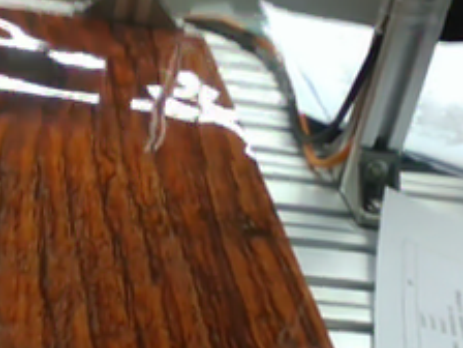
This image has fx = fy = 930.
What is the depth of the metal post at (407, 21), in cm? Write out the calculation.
Real size ≈ 3.5 cm
Edges: (383, 13), (440, 32)
Apparent size = √((440 - 383)² + (32 - 13)²) = 60 px
Distance from the camera = focal length · real size / apparent size = 930 · 3.5 / 60 = 54.2 cm
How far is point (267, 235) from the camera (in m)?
0.530
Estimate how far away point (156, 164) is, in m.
0.581
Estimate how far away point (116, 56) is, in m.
0.733
